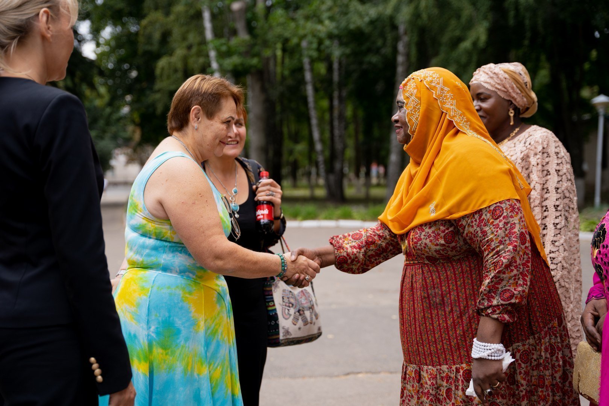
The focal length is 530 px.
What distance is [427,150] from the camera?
2.30 m

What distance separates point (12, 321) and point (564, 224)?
2686mm

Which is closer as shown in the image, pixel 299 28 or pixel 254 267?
pixel 254 267

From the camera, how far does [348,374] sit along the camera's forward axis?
4.45 meters

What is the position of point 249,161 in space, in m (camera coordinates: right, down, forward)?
(-0.36, -0.27, 3.40)

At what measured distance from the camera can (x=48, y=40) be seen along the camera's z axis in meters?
1.58

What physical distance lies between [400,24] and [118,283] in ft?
42.6

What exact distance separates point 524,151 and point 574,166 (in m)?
14.8

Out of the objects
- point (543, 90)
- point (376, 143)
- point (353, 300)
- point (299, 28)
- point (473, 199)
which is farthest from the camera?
point (376, 143)

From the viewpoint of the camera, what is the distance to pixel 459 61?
12.0 meters

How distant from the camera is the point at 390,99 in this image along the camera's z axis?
2109 centimetres

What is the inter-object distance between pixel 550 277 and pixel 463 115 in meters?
0.82

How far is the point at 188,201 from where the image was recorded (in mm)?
2094

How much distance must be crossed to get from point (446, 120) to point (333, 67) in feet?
62.8

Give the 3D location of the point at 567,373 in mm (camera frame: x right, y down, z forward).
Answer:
(1162, 756, 2330)

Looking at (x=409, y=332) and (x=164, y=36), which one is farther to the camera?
(x=164, y=36)

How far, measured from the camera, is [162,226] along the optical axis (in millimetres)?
2174

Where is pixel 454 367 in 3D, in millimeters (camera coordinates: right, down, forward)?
(628, 691, 2205)

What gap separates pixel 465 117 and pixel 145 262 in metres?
1.50

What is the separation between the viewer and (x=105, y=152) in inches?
1035

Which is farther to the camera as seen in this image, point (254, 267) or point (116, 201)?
point (116, 201)

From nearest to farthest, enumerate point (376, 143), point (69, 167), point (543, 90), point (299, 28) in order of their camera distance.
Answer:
point (69, 167) → point (299, 28) → point (543, 90) → point (376, 143)

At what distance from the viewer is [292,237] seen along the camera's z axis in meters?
11.5
